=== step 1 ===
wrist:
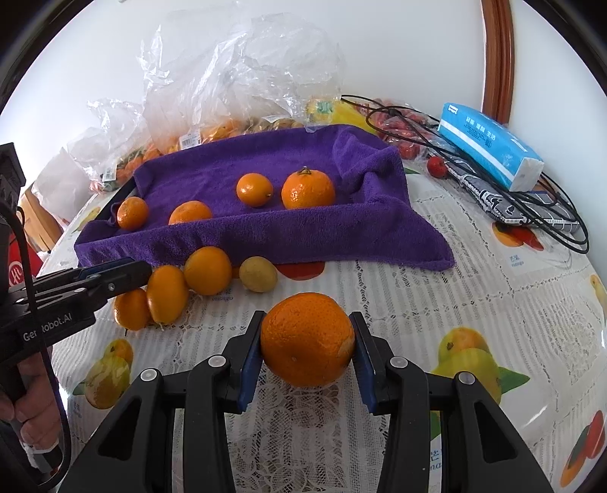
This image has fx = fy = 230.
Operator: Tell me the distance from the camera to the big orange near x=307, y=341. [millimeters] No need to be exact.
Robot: 85 millimetres
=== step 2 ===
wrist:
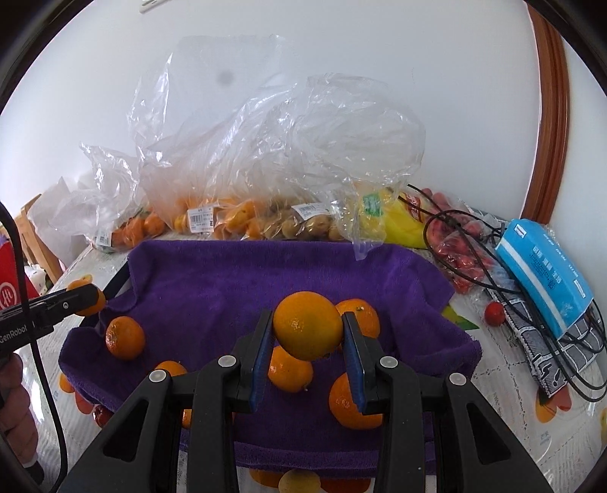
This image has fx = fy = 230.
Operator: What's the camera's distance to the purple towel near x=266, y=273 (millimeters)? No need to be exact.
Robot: 258 millimetres
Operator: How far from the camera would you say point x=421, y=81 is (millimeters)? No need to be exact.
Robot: 268 millimetres
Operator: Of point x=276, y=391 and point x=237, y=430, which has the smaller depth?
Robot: point x=237, y=430
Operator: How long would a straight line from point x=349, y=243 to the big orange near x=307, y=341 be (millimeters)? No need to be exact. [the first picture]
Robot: 91 millimetres
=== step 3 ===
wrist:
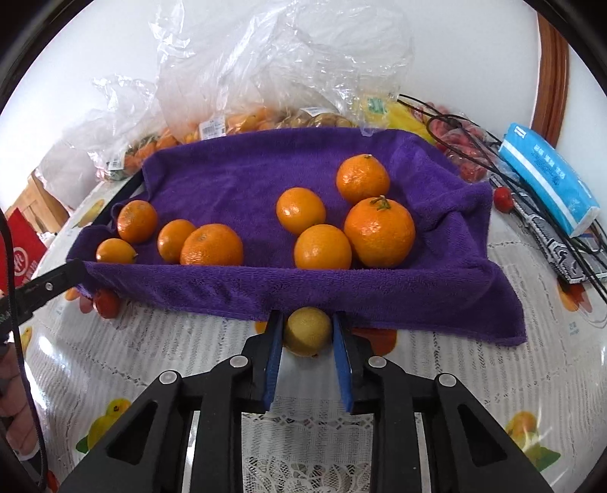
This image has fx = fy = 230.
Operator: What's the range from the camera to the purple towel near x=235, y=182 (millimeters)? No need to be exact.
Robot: 226 millimetres
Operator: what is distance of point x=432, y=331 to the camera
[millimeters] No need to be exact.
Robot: 117 millimetres
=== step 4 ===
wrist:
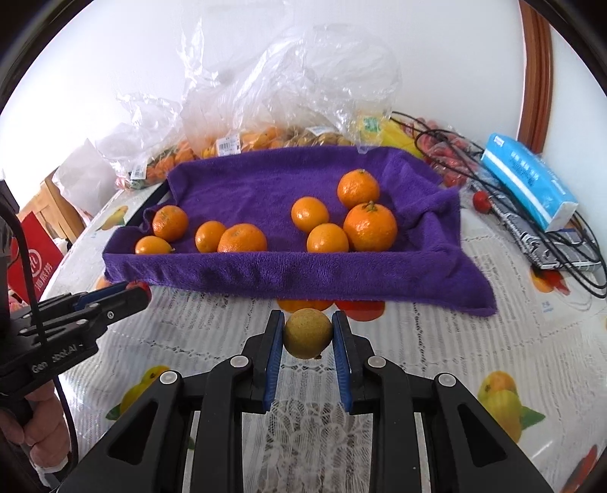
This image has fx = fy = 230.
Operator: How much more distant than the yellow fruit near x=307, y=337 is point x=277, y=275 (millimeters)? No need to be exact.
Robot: 58 millimetres
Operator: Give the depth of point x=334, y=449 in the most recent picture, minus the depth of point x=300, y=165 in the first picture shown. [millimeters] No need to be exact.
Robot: -173 millimetres
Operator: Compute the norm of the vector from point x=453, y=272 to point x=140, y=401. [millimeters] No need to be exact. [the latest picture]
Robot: 185 millimetres
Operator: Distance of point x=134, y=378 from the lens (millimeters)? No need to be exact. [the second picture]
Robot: 145 millimetres
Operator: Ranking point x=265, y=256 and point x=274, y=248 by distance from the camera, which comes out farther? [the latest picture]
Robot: point x=274, y=248
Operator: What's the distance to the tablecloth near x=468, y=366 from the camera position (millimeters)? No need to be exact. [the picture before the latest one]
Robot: 100 millimetres
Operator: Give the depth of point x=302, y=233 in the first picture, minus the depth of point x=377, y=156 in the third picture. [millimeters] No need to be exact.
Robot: -75 millimetres
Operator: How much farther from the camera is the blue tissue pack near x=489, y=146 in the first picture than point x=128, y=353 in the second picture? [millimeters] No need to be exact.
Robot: 54 millimetres
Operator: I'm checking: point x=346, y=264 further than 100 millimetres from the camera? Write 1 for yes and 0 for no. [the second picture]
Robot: 1
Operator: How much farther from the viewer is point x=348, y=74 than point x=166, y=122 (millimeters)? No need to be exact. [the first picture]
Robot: 67 millimetres
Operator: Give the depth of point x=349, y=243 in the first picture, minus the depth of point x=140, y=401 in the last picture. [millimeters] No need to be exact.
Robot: 111 millimetres
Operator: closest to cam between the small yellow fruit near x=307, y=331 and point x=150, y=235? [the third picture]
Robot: the small yellow fruit near x=307, y=331
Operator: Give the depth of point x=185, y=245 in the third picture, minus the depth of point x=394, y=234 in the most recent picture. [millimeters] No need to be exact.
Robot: -44 millimetres
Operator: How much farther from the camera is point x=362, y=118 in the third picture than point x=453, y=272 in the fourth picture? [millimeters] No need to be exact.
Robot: 59 millimetres
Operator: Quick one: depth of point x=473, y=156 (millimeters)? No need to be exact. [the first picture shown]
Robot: 236 millimetres
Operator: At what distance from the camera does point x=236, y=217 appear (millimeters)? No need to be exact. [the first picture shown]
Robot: 155 millimetres
